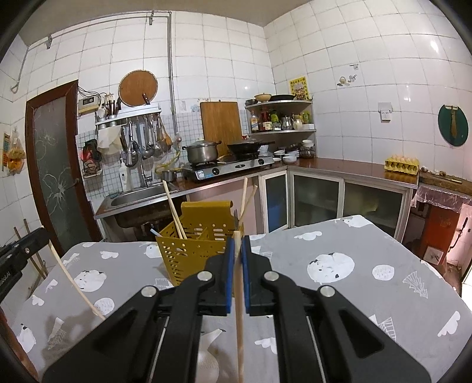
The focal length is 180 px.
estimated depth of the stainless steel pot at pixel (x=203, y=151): 1321 millimeters.
